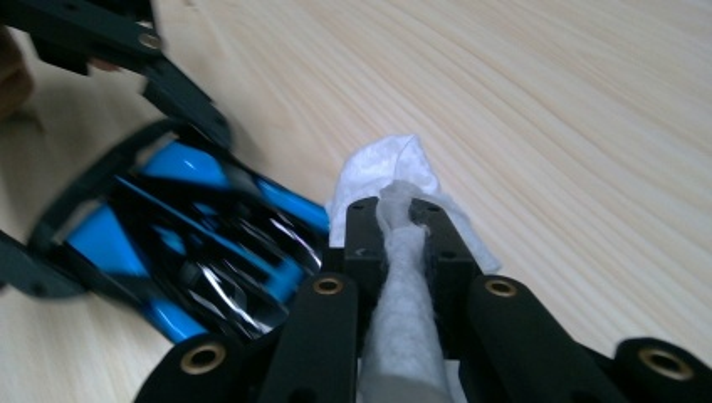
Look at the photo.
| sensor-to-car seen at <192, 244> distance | 0.118 m. |
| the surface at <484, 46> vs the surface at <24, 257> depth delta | 0.108 m. |
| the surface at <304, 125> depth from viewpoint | 0.184 m. |
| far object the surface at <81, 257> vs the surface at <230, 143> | The surface at <230, 143>. |
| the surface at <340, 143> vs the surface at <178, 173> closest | The surface at <178, 173>. |
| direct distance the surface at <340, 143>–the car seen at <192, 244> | 0.086 m. |
